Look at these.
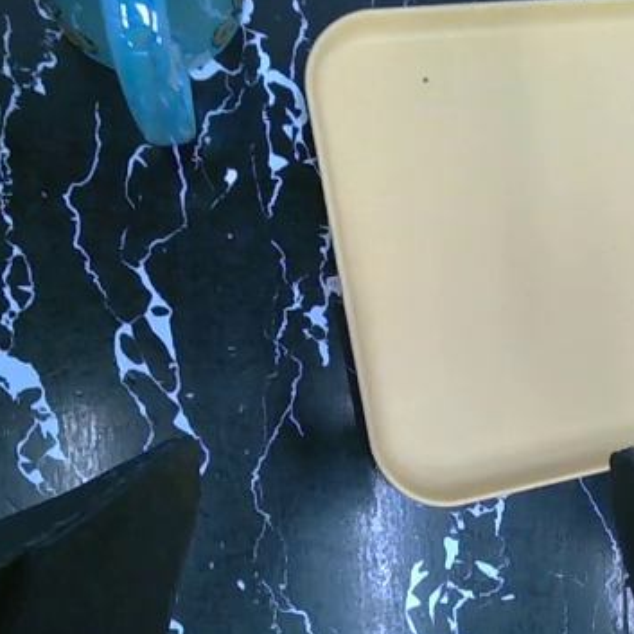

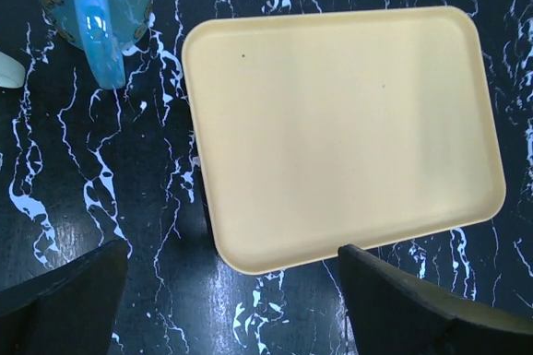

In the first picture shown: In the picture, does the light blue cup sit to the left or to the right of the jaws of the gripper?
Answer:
left
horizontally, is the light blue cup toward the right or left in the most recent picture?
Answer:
left
